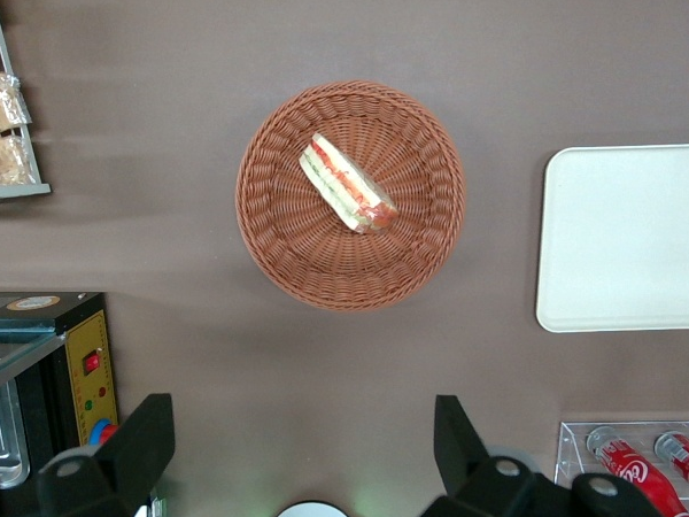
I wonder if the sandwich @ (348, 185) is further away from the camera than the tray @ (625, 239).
No.
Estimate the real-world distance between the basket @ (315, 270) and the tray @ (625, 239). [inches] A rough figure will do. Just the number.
17
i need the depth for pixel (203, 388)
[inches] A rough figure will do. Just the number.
27
